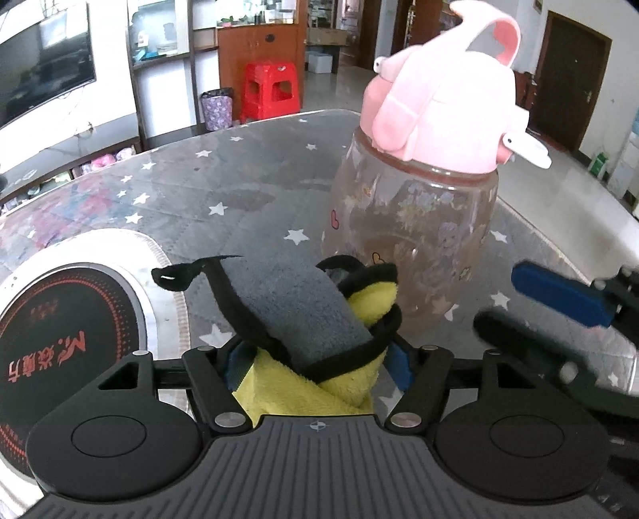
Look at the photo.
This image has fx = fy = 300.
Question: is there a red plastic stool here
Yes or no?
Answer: yes

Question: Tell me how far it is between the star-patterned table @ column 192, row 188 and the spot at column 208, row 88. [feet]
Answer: approx. 6.5 feet

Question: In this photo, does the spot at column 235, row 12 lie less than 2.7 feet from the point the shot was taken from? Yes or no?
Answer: no

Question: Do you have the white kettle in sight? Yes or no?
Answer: no

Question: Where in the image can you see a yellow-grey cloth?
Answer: column 304, row 315

